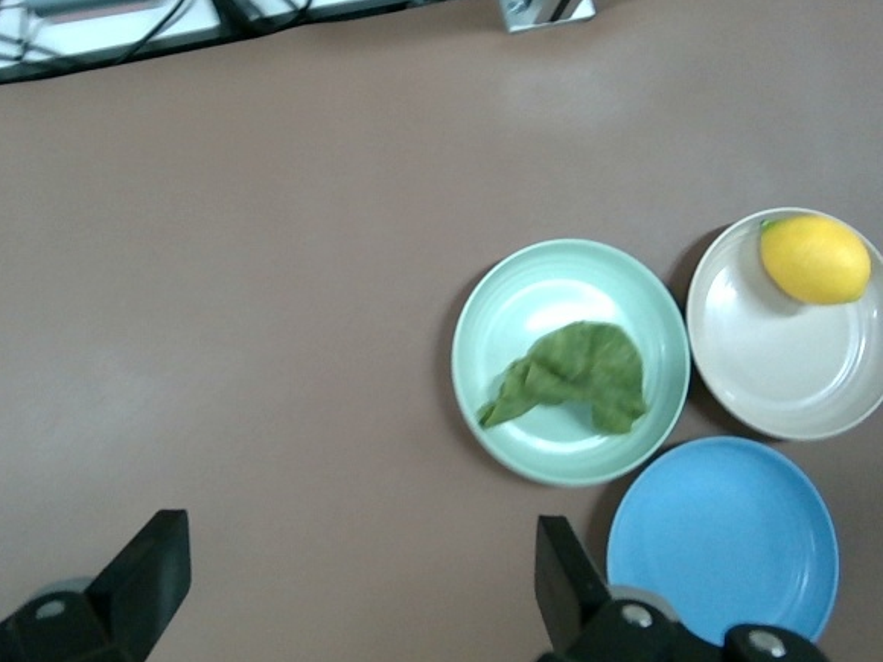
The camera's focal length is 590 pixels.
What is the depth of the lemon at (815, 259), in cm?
48.3
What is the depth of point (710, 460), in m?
0.49
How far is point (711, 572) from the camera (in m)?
0.49
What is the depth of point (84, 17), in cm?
49.1
